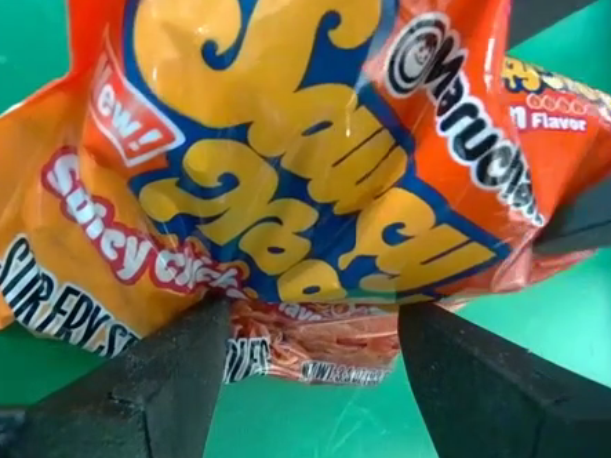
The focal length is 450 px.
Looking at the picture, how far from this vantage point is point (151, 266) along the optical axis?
0.274 ft

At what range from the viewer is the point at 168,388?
0.066 metres

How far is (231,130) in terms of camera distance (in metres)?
0.068

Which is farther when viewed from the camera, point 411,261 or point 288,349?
point 288,349

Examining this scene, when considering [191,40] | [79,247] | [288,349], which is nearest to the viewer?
[191,40]

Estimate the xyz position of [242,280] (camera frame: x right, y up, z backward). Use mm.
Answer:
(-13, -10, -87)

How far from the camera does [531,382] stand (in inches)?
2.60

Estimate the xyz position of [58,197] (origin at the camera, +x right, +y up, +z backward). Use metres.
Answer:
(-0.047, 0.006, -0.082)

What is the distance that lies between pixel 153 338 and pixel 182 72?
0.046 meters

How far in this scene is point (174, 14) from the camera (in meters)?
0.060

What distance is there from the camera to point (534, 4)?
104 mm

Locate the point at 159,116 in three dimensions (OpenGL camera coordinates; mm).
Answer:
(-22, 17, -66)

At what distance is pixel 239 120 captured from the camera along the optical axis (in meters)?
0.067

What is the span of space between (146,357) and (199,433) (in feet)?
0.078

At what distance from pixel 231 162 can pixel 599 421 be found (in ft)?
0.192

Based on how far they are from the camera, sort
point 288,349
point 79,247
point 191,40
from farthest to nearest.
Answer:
1. point 288,349
2. point 79,247
3. point 191,40

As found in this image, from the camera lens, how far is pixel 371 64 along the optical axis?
6.3 cm

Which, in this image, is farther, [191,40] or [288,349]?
[288,349]

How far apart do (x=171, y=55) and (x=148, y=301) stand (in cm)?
4.7

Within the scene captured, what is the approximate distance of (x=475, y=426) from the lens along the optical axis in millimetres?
75

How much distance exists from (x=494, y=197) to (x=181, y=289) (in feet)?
0.192

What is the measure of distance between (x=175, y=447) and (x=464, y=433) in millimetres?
49
